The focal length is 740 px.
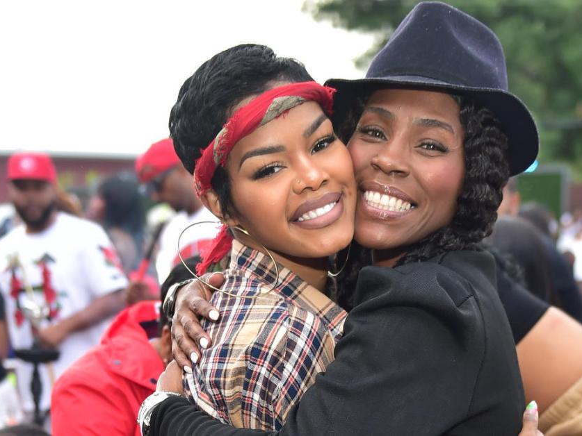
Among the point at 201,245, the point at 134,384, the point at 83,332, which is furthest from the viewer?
the point at 83,332

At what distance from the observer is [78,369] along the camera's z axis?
2481 millimetres

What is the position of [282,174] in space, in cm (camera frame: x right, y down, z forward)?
(-2, -12, 199)

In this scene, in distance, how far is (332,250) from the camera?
2.05 meters

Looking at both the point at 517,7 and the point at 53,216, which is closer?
the point at 53,216

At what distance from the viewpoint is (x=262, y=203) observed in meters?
1.99

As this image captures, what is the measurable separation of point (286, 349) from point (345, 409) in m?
0.22

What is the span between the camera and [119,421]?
238 cm

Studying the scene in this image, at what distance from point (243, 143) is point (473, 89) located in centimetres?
65

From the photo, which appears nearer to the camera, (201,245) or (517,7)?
(201,245)

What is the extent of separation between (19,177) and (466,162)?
4.42m

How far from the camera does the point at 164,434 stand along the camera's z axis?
1.88 m

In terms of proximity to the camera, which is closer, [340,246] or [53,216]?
[340,246]

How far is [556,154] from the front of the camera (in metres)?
27.3

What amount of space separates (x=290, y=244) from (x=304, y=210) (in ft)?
0.33

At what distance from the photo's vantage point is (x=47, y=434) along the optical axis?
3453 millimetres

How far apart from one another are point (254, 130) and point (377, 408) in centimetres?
78

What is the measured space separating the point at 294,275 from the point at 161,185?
3521 mm

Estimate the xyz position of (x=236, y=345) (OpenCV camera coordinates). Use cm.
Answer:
(-13, 31, 180)

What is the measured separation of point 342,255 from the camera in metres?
2.37

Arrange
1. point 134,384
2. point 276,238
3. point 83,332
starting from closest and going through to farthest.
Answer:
point 276,238
point 134,384
point 83,332

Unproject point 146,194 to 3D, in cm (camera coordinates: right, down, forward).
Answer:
(-113, -18, 593)

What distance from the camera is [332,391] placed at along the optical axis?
1.66 meters
